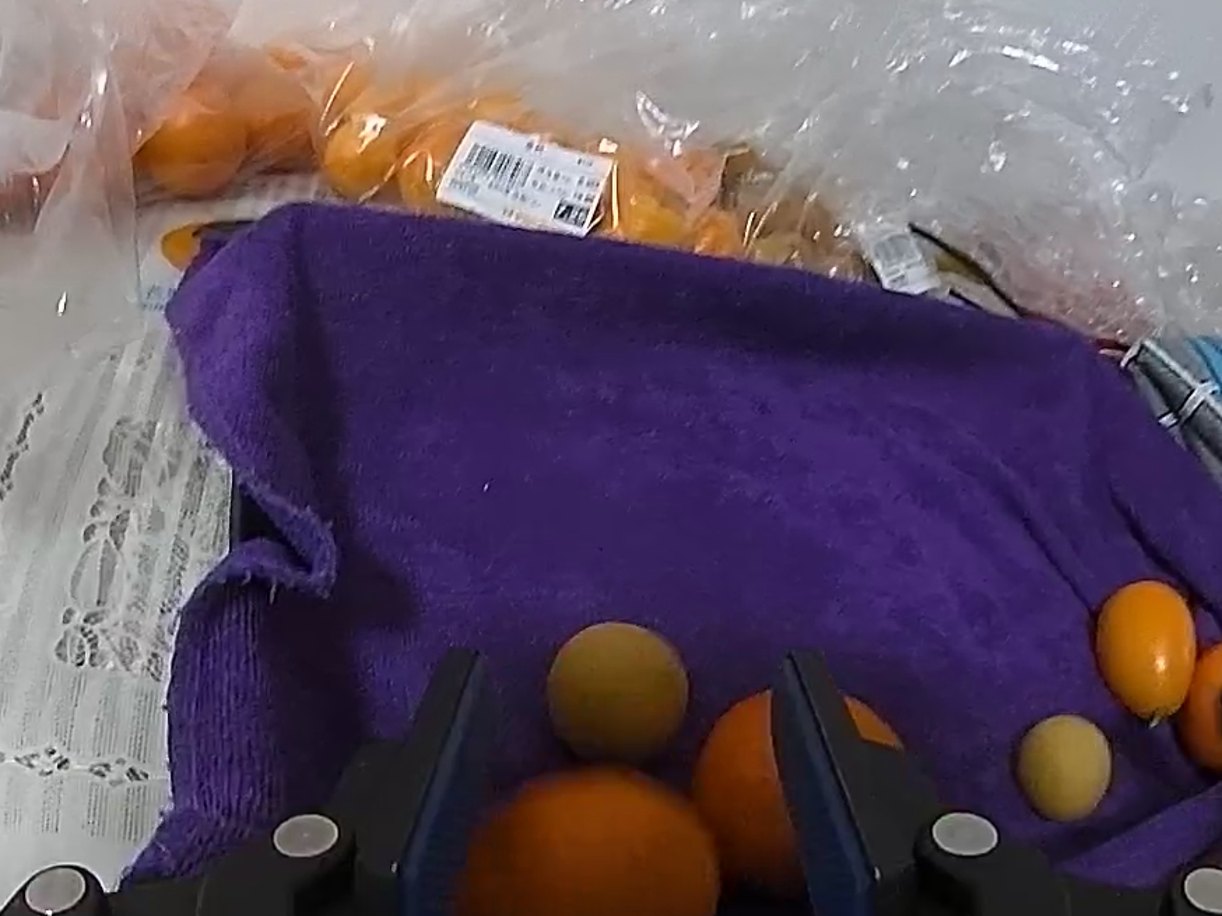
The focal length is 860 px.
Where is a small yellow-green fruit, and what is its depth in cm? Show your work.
Location: (617, 690)
Edge pixels: (547, 687), (689, 700)
Size in the image = √((689 - 547)² + (700 - 687)²) = 143 px
Physical size ≈ 2.6 cm
Depth = focal length × physical size / size in the image = 860 × 2.6 / 143 = 15.6 cm
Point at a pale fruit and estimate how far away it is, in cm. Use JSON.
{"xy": [1064, 764], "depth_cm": 17.1}
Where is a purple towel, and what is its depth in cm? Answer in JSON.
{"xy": [649, 434], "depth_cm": 24.3}
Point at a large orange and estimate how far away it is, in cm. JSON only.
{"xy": [586, 885], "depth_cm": 10.7}
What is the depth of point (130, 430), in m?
0.185
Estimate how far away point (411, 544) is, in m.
0.184
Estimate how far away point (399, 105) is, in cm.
30.1
